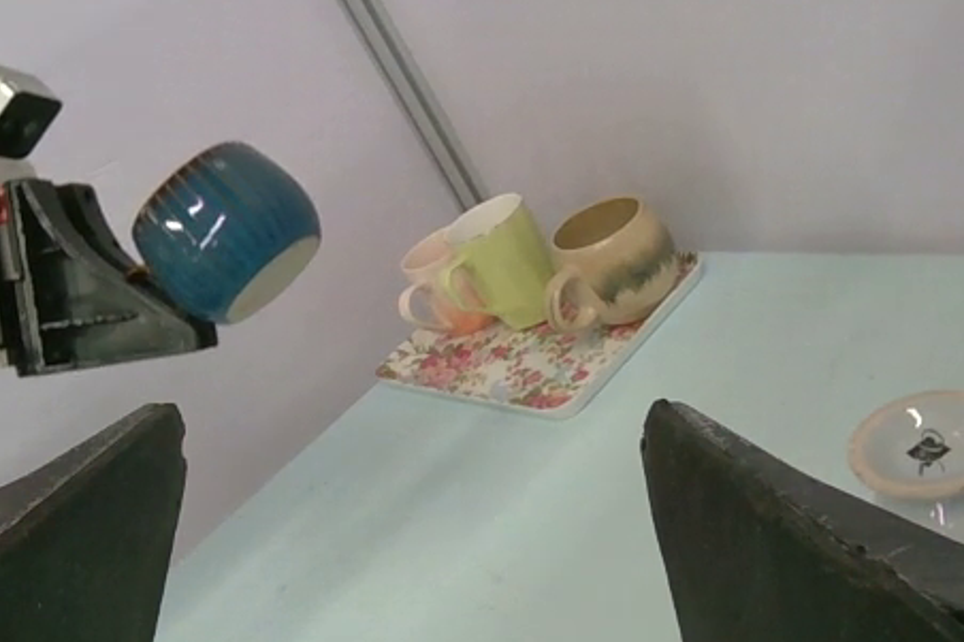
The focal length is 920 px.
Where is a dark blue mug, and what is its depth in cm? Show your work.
Position in the image: (231, 225)
Endpoints: (167, 292), (287, 173)
Size in the image = sqrt((287 - 167)**2 + (292 - 173)**2) = 169 px
Physical size ~ 8.2 cm
Distance = focal length * physical size / size in the image = 920 * 8.2 / 169 = 44.6 cm
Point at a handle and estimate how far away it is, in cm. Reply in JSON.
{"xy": [570, 278], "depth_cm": 76.8}
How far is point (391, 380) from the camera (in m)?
0.945
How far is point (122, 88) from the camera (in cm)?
87.6
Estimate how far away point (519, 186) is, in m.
0.995
